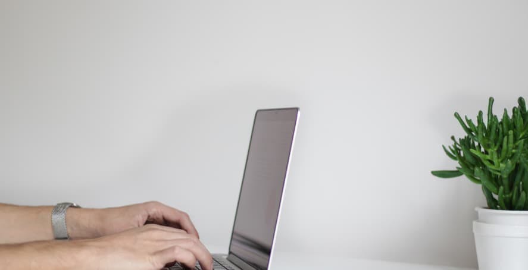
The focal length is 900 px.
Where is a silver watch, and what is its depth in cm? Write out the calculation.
Pixel: (61, 220)
Opposite edges: (58, 239), (63, 203)
Span in the image = sqrt((63 - 58)^2 + (239 - 203)^2) = 36 px
Real span ≈ 5.3 cm
Depth = focal length * real span / span in the image = 900 * 5.3 / 36 = 132.5 cm
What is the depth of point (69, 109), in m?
1.56
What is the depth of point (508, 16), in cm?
128.0
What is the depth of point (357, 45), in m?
1.36
